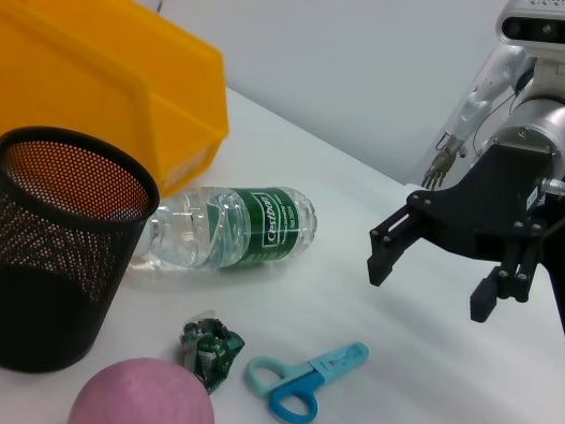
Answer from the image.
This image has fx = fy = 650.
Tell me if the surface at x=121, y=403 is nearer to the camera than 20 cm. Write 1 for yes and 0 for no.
0
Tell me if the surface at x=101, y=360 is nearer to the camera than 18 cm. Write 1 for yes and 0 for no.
0
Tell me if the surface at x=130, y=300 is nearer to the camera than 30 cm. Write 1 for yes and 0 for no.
0
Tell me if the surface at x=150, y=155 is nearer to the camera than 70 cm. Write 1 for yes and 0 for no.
1
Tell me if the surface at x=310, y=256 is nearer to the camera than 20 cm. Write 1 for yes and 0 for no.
0
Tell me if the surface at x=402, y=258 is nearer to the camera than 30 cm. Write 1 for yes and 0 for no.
0
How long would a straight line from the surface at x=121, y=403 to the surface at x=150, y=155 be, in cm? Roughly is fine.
I'd say 21 cm.
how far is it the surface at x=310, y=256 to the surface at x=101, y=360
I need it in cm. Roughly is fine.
Roughly 25 cm in a straight line.
